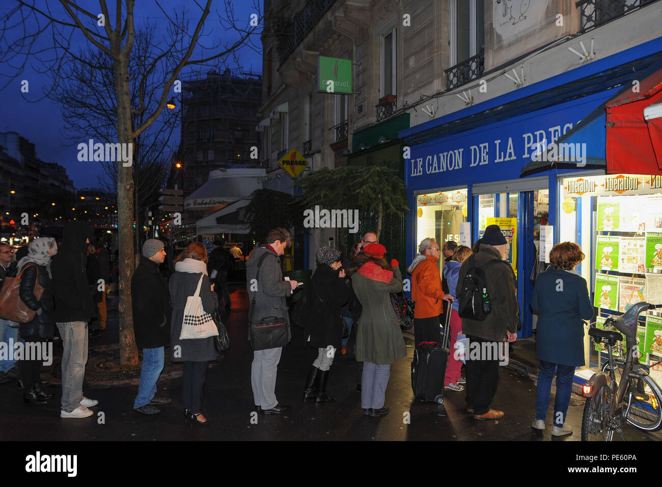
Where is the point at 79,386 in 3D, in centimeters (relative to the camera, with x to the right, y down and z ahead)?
(-277, 158, 564)

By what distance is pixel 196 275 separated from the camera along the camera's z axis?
5.41 m

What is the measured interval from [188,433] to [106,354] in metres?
4.32

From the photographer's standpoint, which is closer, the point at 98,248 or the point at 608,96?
the point at 608,96

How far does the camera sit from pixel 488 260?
5445mm

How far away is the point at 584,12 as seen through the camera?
7613 millimetres

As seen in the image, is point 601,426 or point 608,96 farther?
point 608,96

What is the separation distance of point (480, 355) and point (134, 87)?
13.3 meters

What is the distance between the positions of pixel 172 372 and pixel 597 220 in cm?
643

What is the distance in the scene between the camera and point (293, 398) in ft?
20.7

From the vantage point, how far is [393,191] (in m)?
11.7

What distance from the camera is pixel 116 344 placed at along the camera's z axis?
9.72m

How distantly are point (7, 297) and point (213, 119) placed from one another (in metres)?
63.0

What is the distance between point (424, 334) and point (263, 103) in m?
23.8

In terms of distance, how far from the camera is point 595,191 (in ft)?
23.8

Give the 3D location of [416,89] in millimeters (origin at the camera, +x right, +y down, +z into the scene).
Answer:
(2031, -3640, 12109)

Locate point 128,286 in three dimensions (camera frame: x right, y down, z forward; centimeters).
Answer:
(-319, 67, 807)

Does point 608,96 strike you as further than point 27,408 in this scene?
Yes

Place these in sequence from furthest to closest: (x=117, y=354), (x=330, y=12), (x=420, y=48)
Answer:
(x=330, y=12), (x=420, y=48), (x=117, y=354)

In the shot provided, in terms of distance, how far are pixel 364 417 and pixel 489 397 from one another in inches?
53.0

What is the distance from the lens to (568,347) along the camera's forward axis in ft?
15.5

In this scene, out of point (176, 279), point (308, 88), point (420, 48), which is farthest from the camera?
point (308, 88)

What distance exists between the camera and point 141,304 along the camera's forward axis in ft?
18.2
